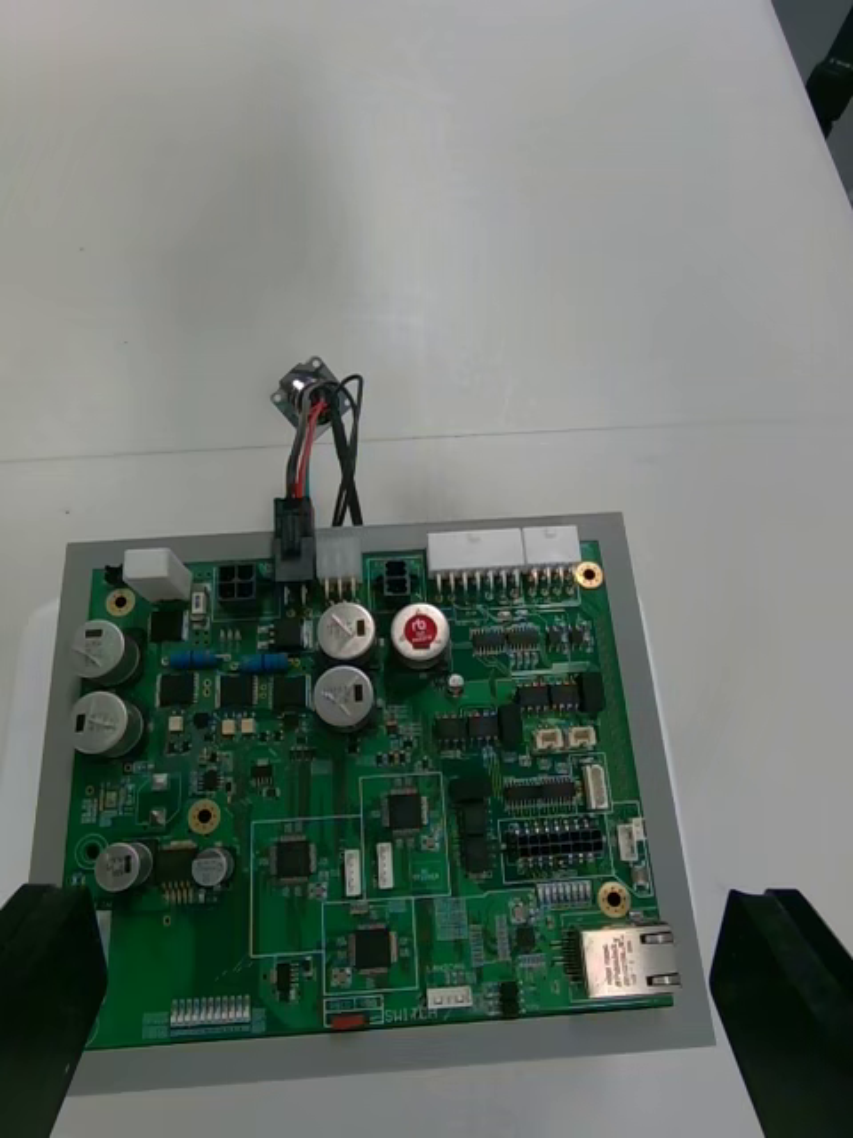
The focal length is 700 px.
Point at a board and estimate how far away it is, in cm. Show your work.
Location: (462, 866)
Edge pixels: (70, 811), (634, 775)
Size in pixels = √((634 − 70)² + (811 − 775)²) = 565 px
Physical size ≈ 17.4 cm
Distance = focal length × physical size ÷ size in pixels = 700 × 17.4 ÷ 565 = 21.6 cm
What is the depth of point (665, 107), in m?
0.54
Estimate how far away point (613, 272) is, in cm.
47.4
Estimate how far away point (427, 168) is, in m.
0.51
